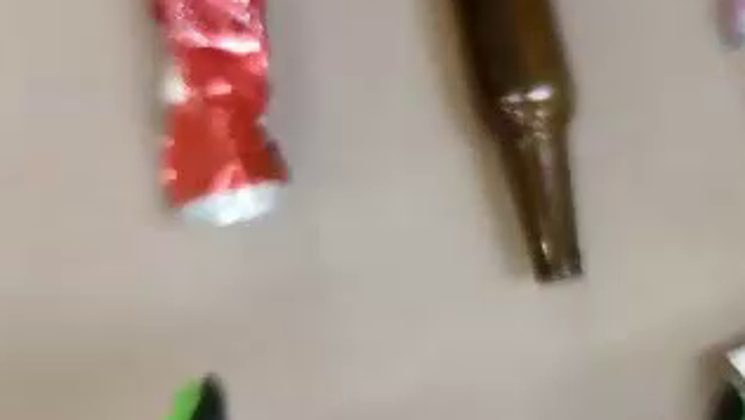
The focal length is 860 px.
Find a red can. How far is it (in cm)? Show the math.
Location: (213, 71)
Edge pixels: (162, 74), (268, 68)
Span in the image = sqrt((268 - 162)^2 + (74 - 68)^2) = 106 px
True span: about 4.6 cm
Distance = focal length * true span / span in the image = 860 * 4.6 / 106 = 37.3 cm
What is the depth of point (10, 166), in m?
0.365
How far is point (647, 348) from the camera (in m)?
0.475
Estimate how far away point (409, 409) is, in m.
0.422
